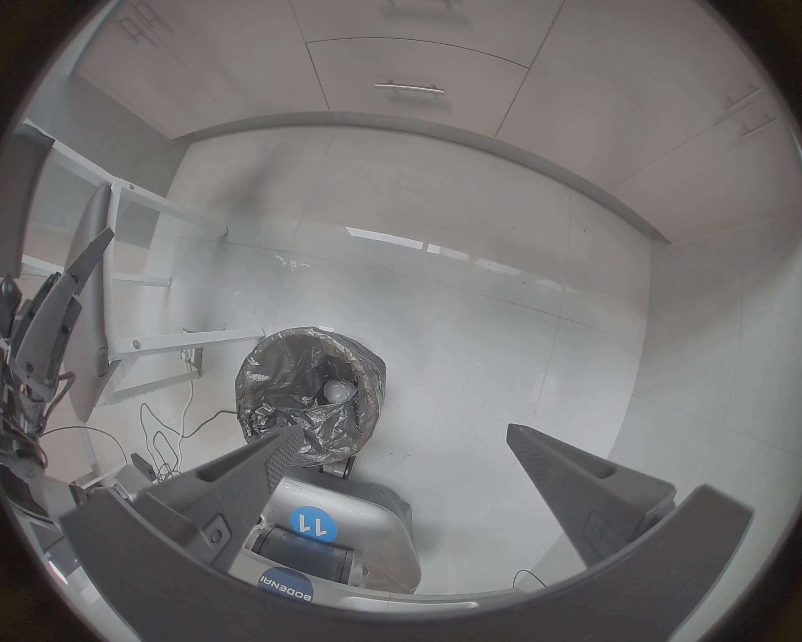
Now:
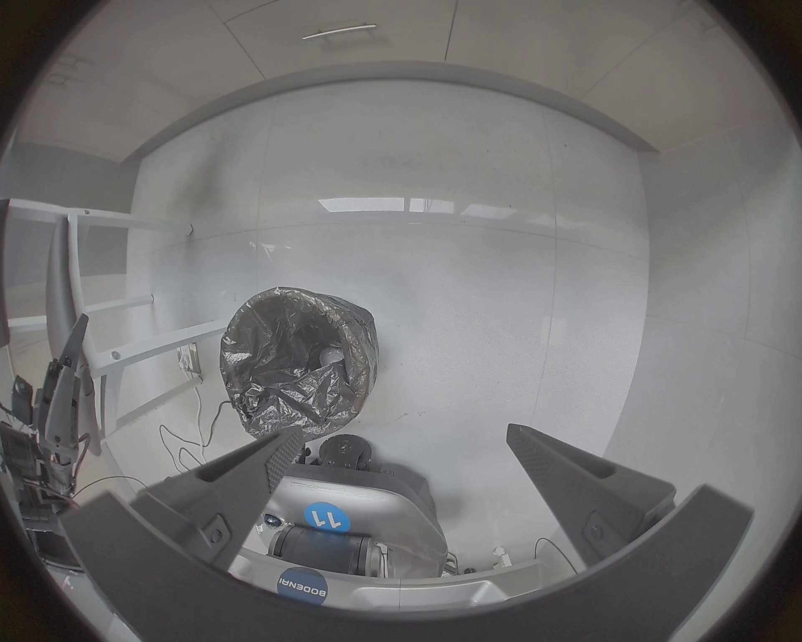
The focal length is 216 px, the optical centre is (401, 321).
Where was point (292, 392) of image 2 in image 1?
[301, 420]
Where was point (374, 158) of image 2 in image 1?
[412, 214]
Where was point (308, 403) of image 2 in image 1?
[314, 432]
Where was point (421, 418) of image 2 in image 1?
[406, 459]
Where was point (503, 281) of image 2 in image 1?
[504, 349]
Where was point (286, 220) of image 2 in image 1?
[319, 251]
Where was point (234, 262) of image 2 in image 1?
[260, 275]
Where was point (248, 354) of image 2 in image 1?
[268, 377]
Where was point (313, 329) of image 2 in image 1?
[329, 366]
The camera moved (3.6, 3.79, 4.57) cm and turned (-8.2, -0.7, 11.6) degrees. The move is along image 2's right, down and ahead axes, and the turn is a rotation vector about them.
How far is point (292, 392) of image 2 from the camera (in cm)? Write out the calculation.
In image 1: (301, 420)
Lens distortion: too large to triangulate
Estimated depth ~ 30.6 cm
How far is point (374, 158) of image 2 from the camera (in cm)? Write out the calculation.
In image 1: (412, 214)
Lens distortion: too large to triangulate
Estimated depth ~ 45.6 cm
